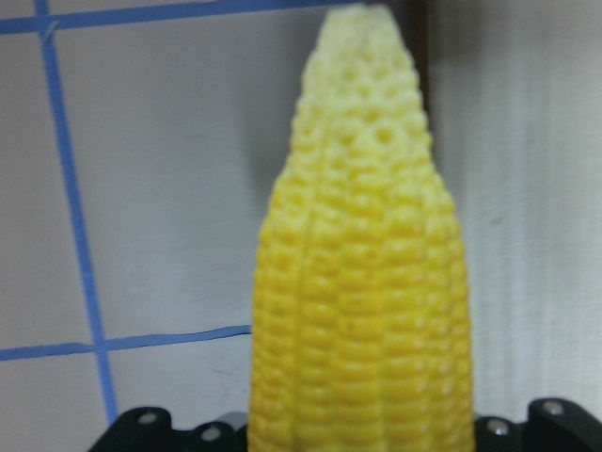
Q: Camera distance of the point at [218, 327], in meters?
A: It's about 0.356 meters away.
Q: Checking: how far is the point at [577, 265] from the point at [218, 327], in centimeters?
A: They're about 29.7 centimeters apart.
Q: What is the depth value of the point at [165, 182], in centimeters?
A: The point at [165, 182] sits about 33.2 centimeters away.
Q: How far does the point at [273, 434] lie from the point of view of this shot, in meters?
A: It's about 0.112 meters away.
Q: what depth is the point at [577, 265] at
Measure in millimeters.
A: The depth is 356 millimeters.
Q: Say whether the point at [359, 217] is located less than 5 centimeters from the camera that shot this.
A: Nope
